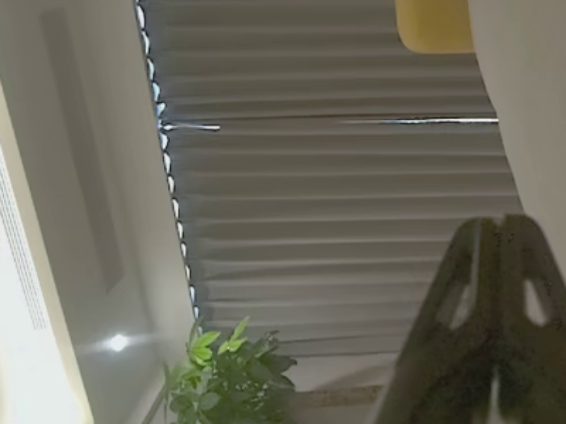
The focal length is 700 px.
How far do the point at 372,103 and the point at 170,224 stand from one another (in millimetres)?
1319

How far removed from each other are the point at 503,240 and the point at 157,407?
172.64 inches

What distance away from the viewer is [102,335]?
4.084m

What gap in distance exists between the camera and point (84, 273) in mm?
3949

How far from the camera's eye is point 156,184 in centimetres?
419.6

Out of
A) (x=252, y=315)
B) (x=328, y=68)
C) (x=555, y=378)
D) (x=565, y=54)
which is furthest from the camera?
(x=252, y=315)

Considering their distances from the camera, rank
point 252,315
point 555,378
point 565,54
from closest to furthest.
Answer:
1. point 555,378
2. point 565,54
3. point 252,315

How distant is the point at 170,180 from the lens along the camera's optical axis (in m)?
4.209

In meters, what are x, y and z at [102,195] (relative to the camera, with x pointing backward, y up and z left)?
(-4.114, 0.092, 0.910)

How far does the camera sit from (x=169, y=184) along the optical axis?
13.750ft

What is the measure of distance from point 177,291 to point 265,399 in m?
0.936

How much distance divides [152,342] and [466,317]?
14.928 feet

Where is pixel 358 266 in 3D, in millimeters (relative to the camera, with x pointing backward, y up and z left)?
(-4283, -330, -452)

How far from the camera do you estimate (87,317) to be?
3.960 meters

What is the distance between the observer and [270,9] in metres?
3.850

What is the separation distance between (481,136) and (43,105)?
7.182 ft

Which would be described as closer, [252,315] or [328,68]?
[328,68]

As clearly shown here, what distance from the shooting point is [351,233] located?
166.15 inches

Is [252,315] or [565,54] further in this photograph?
[252,315]

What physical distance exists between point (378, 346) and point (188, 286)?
46.30 inches

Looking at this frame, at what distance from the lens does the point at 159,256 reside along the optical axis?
4.339m

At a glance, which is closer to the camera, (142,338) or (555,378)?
(555,378)

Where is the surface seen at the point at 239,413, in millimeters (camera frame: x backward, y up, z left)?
(-3744, -1008, 194)
